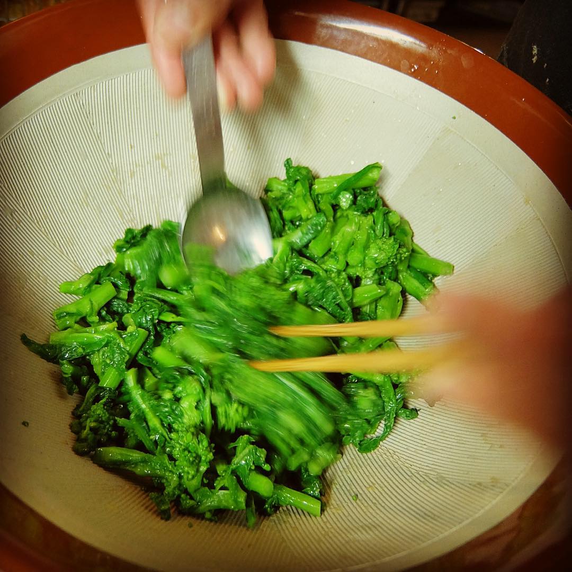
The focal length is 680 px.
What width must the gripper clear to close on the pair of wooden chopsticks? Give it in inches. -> Approx. 1in
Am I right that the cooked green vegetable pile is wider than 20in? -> No
